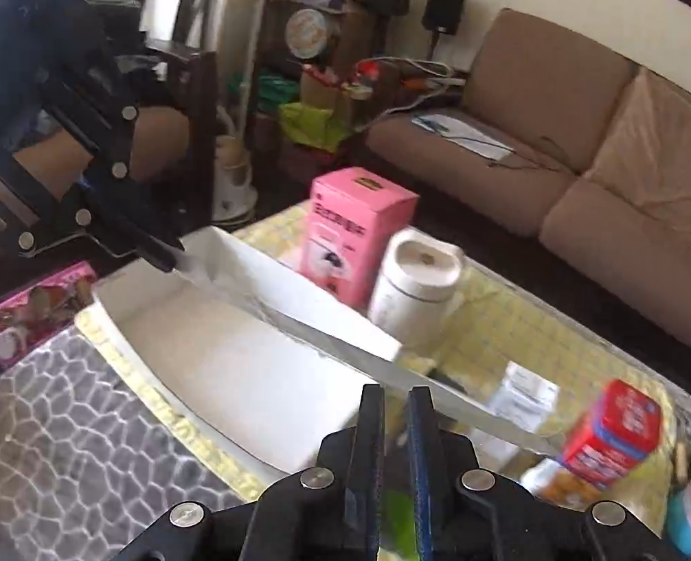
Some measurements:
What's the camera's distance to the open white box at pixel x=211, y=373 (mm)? 442 mm
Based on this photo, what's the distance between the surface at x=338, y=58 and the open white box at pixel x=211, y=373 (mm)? 1676 mm
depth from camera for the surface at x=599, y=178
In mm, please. 1284 mm
